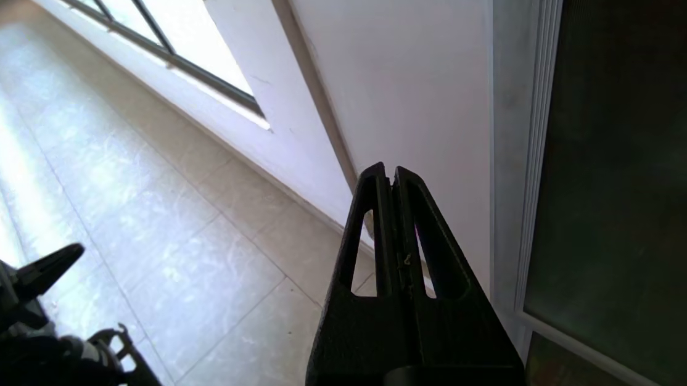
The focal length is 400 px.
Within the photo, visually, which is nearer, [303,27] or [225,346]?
[303,27]

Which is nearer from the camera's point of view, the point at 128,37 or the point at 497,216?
the point at 497,216

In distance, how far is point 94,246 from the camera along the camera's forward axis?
220.0 centimetres

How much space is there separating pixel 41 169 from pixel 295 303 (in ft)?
7.715

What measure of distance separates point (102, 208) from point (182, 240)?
2.306 feet

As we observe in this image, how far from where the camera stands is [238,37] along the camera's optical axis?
1131 mm

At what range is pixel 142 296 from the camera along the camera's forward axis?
1899 mm

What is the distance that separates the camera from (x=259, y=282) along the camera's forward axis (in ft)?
5.750

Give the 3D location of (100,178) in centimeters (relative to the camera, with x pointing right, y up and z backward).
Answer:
(-152.5, 9.1, -257.1)

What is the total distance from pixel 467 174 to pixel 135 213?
204.2 cm

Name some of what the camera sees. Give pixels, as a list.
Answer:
- door [650,151]
- window [163,22]

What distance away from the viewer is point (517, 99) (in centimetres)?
29.8

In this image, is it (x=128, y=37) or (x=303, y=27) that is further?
(x=128, y=37)

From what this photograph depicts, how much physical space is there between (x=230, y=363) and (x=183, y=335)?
27.7cm

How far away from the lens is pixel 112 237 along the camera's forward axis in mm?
2208

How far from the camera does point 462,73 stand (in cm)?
63.1

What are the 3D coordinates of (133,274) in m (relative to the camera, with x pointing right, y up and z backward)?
(-1.025, -0.400, -1.998)

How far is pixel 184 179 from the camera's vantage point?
2.328 m
